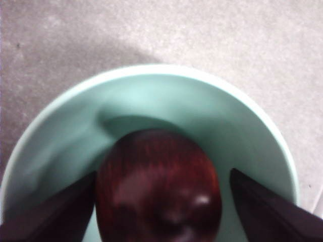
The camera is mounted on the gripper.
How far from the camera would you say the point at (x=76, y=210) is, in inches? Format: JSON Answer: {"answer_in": 3.8}
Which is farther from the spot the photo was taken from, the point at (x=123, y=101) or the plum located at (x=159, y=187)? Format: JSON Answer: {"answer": "point at (x=123, y=101)"}
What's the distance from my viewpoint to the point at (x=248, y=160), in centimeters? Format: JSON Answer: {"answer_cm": 11.7}
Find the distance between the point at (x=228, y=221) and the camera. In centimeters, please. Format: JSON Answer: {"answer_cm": 12.7}
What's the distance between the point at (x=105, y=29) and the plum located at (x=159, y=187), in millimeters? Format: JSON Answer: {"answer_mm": 107}
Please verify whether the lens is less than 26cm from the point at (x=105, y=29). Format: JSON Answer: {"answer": true}
